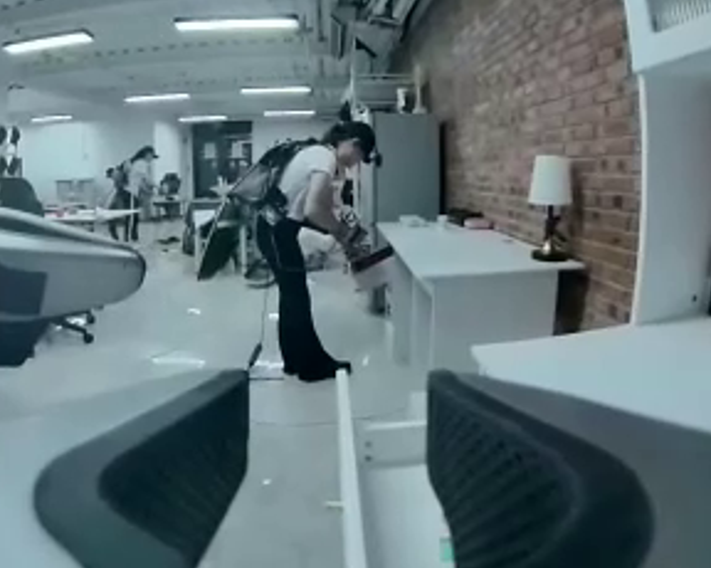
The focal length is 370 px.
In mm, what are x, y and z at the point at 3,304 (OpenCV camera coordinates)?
(-145, 17, 122)

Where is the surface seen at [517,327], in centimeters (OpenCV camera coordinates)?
(57.4, 16.8, 131.6)

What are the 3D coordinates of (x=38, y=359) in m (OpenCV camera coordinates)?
(-1.958, 0.578, 1.943)

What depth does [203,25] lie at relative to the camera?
2.833 metres

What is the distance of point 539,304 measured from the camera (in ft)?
4.261

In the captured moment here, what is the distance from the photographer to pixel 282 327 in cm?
199.1

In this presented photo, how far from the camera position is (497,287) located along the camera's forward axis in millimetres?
1262

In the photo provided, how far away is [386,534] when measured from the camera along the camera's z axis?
0.540m

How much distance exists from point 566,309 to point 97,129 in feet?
15.793

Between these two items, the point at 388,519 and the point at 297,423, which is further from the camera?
the point at 297,423

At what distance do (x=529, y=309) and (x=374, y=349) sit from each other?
4.157 feet

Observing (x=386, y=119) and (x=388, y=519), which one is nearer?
(x=388, y=519)

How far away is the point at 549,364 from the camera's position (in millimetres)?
605

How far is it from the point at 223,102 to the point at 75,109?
193.1 cm

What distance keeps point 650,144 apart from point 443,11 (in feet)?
8.208

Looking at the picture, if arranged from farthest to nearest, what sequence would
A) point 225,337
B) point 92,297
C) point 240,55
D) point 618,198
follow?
point 240,55 > point 225,337 > point 618,198 > point 92,297

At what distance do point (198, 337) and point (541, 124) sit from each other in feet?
7.949

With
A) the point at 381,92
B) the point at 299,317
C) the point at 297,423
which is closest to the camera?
the point at 297,423

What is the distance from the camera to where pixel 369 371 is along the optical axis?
2.163m

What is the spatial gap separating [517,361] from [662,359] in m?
0.264

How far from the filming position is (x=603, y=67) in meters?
0.984

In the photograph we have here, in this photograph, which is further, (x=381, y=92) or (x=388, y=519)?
(x=381, y=92)

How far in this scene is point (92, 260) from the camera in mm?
149
